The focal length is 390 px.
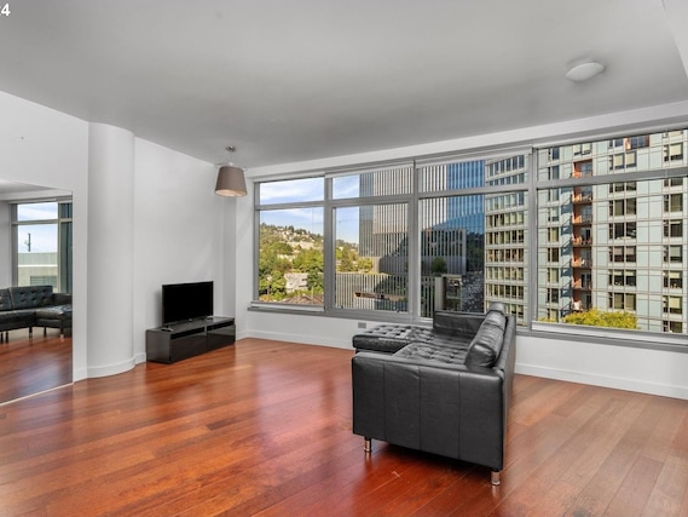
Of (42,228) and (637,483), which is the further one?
(42,228)

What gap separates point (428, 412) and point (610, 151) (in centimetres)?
361

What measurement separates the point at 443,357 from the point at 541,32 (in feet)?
8.34

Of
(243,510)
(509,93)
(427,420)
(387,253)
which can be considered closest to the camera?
(243,510)

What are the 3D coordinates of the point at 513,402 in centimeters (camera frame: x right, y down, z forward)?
(156, 132, 359)

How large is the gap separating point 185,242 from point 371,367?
13.3 feet

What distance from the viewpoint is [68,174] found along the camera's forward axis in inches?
162

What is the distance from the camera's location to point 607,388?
400 centimetres

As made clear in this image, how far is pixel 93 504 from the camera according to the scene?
2071mm

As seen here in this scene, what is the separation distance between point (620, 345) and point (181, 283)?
17.5ft

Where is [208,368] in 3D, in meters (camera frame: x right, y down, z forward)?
(-1.62, 1.32, 4.64)

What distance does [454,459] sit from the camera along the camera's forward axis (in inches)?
100

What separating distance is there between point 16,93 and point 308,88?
2710 mm

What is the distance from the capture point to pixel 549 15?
7.93 ft

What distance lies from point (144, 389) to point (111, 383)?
476 mm

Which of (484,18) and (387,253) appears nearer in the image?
(484,18)

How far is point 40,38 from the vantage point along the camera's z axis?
2.62 m

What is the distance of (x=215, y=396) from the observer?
3697 millimetres

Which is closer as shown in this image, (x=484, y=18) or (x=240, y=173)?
(x=484, y=18)

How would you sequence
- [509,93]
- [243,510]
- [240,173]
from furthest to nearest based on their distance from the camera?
1. [240,173]
2. [509,93]
3. [243,510]

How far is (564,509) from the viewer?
2060 millimetres

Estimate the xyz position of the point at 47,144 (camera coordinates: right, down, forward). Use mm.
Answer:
(-3004, -1152, 3920)

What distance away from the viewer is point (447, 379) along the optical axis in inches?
92.1
